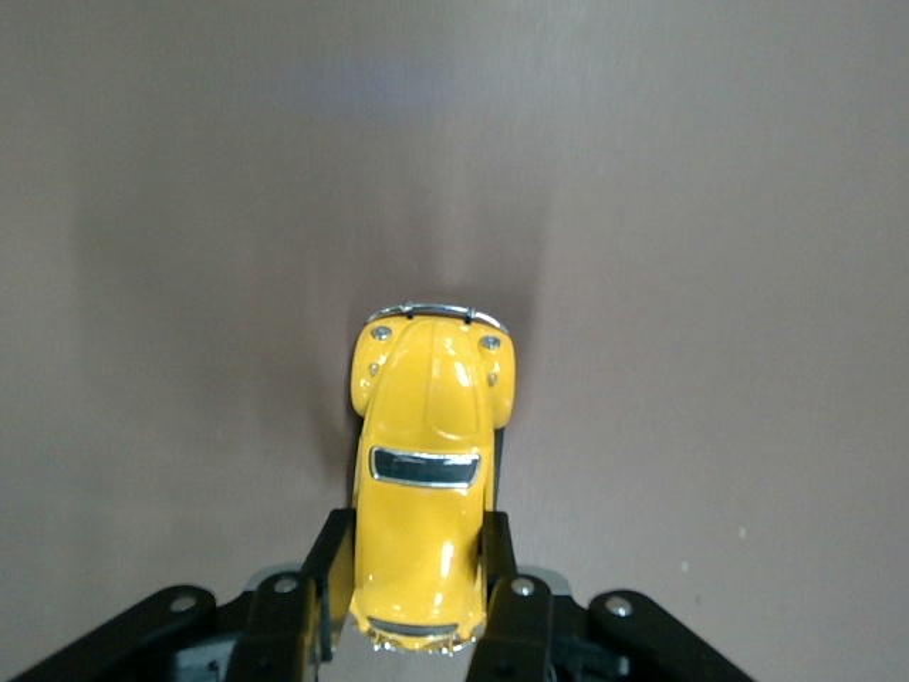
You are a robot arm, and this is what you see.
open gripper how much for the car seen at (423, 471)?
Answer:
around 4.0 cm
